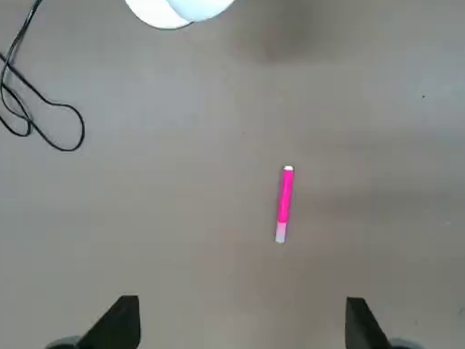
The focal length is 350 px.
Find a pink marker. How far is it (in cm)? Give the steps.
Position in the image: (289, 170)
Edges: (279, 242), (289, 165)
Size in the image = √((289 - 279)² + (242 - 165)²) = 78 px
True size ≈ 13.5 cm
Depth = focal length × true size / size in the image = 350 × 13.5 / 78 = 60.6 cm
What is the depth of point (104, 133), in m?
0.582
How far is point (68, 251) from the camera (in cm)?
62.3
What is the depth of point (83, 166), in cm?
59.3
